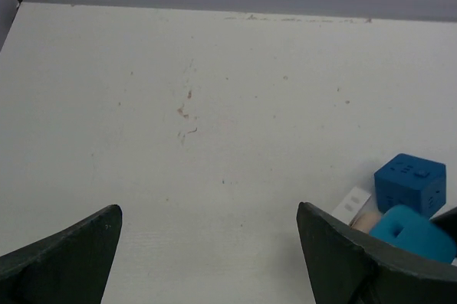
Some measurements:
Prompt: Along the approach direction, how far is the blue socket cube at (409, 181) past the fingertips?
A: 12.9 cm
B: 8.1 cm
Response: A: 12.9 cm

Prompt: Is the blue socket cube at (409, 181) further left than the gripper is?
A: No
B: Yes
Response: A: No

